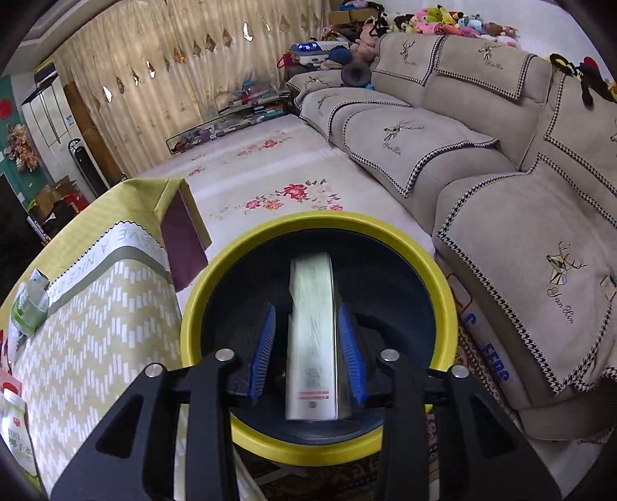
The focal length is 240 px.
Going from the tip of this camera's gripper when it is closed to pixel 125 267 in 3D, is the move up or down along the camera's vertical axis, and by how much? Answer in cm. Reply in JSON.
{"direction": "up", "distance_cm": 2.2}

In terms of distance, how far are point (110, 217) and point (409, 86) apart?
1673mm

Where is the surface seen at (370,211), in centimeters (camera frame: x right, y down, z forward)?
(25.7, -16.8, 92.8)

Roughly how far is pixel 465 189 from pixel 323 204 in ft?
1.944

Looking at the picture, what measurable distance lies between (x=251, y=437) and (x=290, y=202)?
101.1cm

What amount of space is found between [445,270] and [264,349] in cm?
82.4

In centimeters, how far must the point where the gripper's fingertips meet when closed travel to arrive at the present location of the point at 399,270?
13.0

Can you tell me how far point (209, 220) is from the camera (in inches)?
42.98

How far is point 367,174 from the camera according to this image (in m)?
1.111

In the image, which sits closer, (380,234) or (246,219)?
(380,234)

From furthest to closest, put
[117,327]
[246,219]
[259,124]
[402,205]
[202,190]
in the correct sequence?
[259,124] → [202,190] → [246,219] → [402,205] → [117,327]

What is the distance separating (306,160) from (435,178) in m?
0.822

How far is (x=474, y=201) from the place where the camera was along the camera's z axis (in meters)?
0.527

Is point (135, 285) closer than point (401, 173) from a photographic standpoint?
Yes

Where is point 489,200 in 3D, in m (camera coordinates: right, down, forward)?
(0.507, -0.144, 0.500)

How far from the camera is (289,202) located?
1.069 metres

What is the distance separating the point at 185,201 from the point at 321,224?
0.326m

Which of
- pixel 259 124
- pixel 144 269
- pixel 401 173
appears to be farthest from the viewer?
pixel 259 124

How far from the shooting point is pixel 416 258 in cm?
19.6

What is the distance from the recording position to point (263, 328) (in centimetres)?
9.2

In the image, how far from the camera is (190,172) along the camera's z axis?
1.554 m

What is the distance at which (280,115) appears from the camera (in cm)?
200.6

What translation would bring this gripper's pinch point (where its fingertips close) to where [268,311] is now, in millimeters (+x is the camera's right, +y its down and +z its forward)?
(-18, -10, -26)

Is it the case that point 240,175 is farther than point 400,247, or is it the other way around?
point 240,175

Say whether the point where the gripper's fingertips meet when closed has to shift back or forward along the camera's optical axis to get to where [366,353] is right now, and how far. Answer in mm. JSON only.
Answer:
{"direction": "back", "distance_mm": 52}

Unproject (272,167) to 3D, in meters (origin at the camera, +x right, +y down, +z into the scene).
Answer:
(-0.202, -0.507, 1.325)

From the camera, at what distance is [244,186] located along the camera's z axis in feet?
4.064
